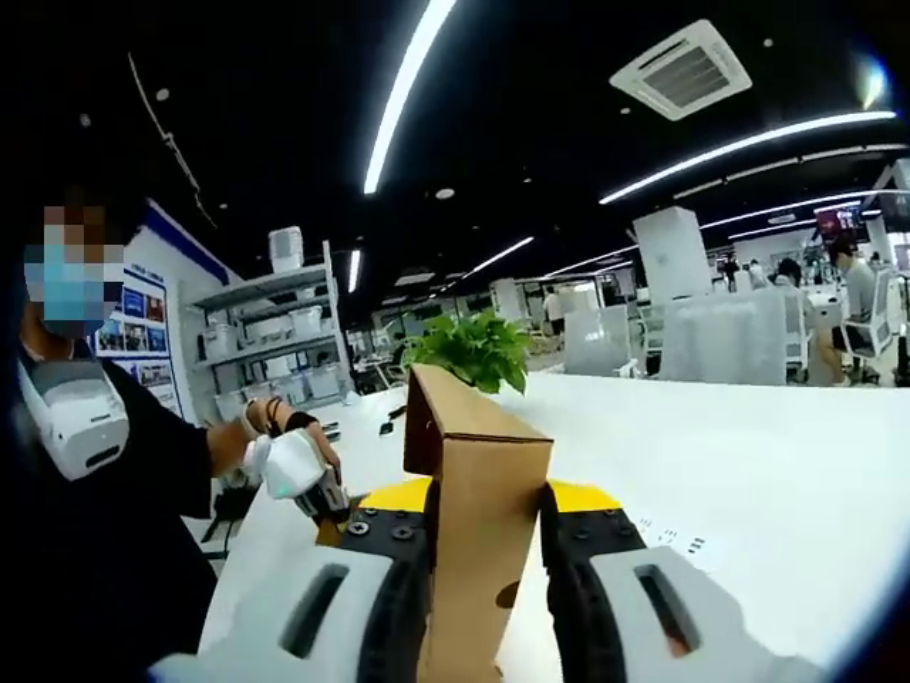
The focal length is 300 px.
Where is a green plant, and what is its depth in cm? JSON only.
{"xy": [481, 347], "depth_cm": 76.4}
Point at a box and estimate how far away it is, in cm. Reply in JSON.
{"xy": [488, 458], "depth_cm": 9.9}
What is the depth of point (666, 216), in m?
4.48
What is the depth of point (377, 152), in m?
1.94
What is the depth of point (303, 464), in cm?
28.6
